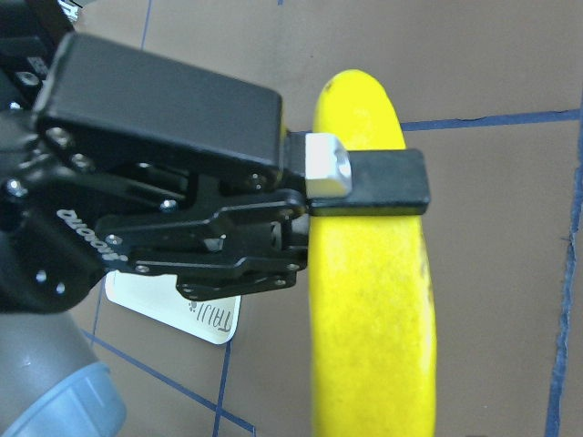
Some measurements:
<question>Is the camera more than 30 cm away from the spot at (194,190)? Answer yes or no.</question>
<answer>no</answer>
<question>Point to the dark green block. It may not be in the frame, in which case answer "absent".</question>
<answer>absent</answer>
<question>What's the distance to the banana at (373,301) from the camera position (centimetres)? Number only. It may not be in the frame, in which case answer "absent".</question>
<answer>13.7</answer>
